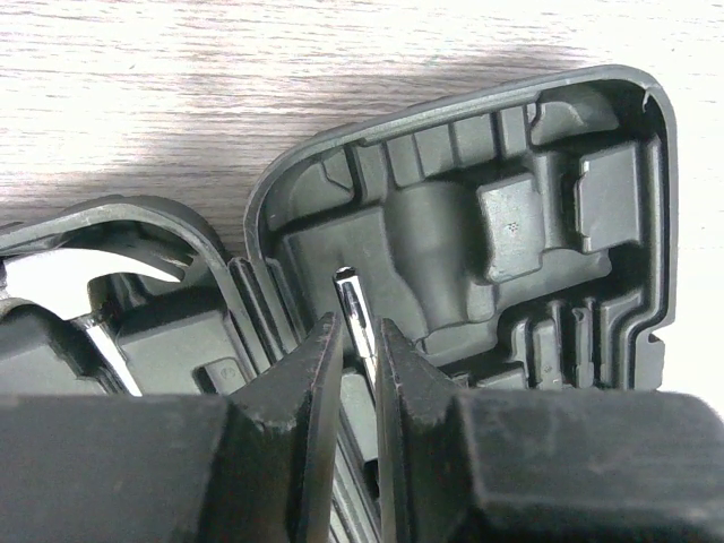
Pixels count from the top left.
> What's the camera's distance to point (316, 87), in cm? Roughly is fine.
15
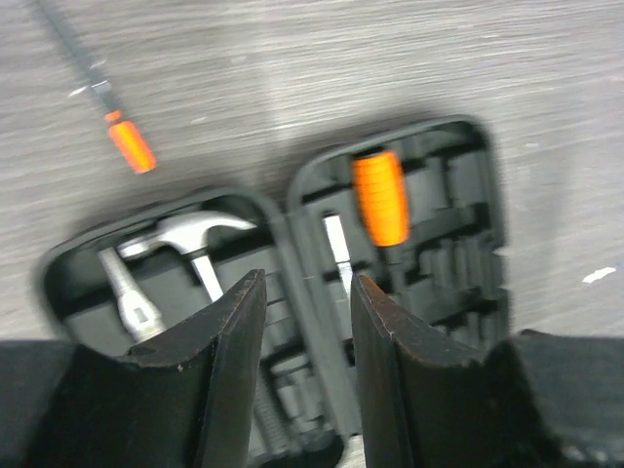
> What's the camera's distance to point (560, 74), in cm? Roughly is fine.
28
